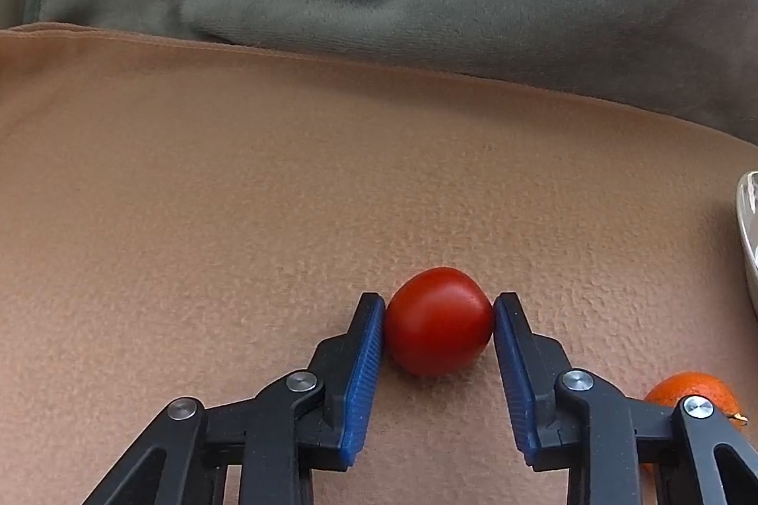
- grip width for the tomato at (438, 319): 3cm.
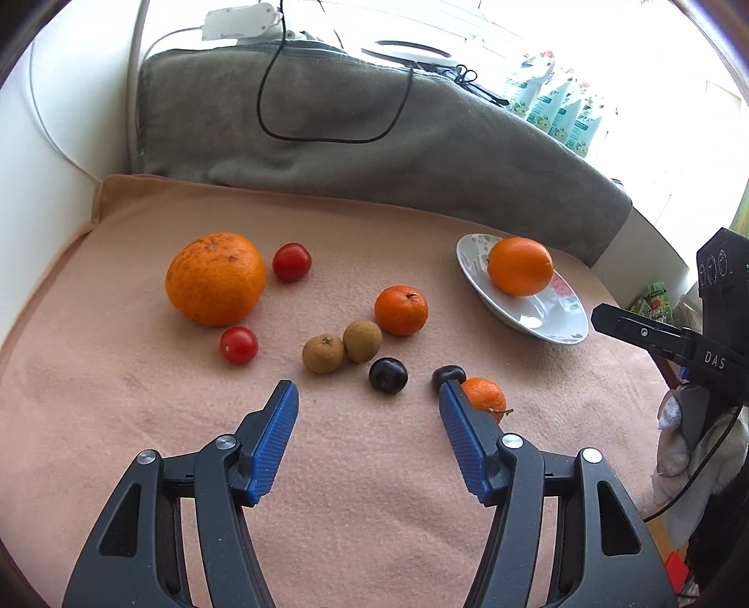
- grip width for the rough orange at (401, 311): 4cm.
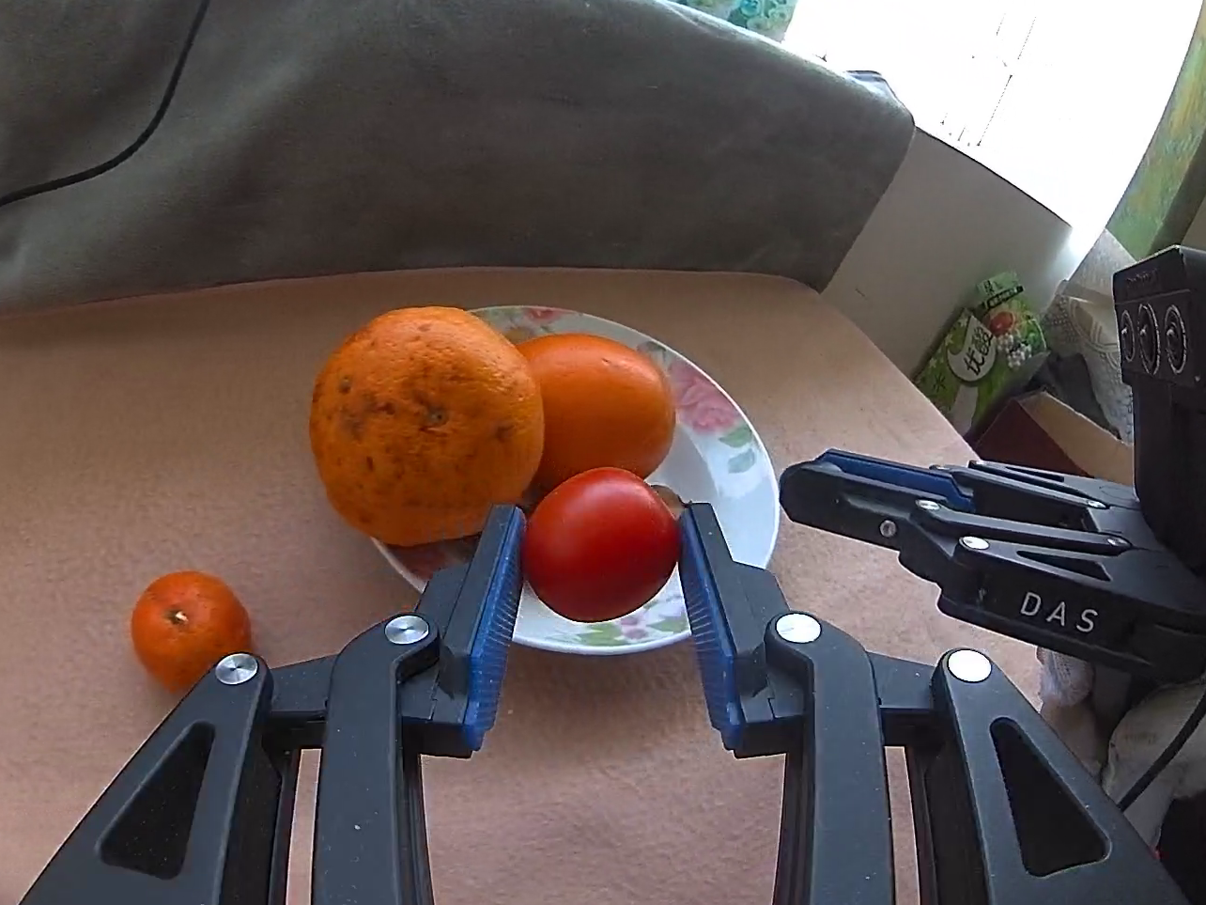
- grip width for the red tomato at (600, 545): 3cm.
